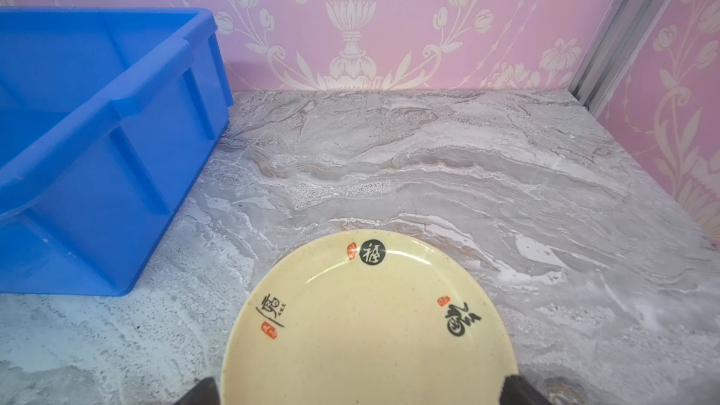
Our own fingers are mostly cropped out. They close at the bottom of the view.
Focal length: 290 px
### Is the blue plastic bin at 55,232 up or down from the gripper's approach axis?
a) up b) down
a

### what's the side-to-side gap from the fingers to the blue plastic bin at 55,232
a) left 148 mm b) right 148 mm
a

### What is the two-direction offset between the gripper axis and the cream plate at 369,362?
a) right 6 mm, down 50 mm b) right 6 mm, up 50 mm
a

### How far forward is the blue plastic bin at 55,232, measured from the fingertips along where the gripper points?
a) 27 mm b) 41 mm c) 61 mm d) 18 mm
c

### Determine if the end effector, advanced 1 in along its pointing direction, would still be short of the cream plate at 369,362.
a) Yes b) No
a

